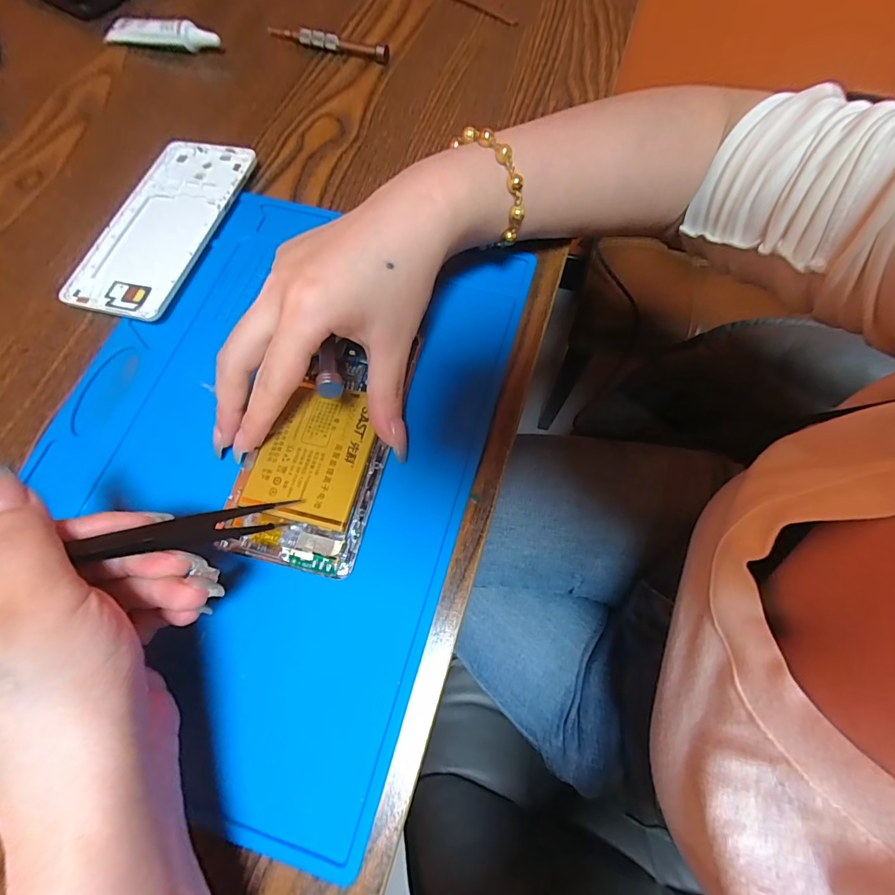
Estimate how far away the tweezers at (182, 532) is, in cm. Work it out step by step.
Edge pixels: (64, 544), (300, 501)
Physical size parallel to the image plane ≈ 9.9 cm
Apparent size = √((300 - 64)² + (544 - 501)²) = 240 px
Focal length ≈ 450 px
Depth = focal length × physical size / apparent size = 450 × 9.9 / 240 = 18.6 cm
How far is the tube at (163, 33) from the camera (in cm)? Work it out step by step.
Edge pixels: (107, 30), (222, 44)
Physical size parallel to the image plane ≈ 9.3 cm
Apparent size = √((222 - 107)² + (44 - 30)²) = 116 px
Depth = focal length × physical size / apparent size = 450 × 9.3 / 116 = 36.1 cm
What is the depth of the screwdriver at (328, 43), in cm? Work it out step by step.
Edge pixels: (267, 29), (389, 55)
Physical size parallel to the image plane ≈ 10.0 cm
Apparent size = √((389 - 267)² + (55 - 29)²) = 125 px
Depth = focal length × physical size / apparent size = 450 × 10.0 / 125 = 36.0 cm
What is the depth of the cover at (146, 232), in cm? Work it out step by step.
Edge pixels: (216, 145), (104, 314)
Physical size parallel to the image plane ≈ 13.3 cm
Apparent size = √((216 - 104)² + (314 - 145)²) = 203 px
Depth = focal length × physical size / apparent size = 450 × 13.3 / 203 = 29.5 cm
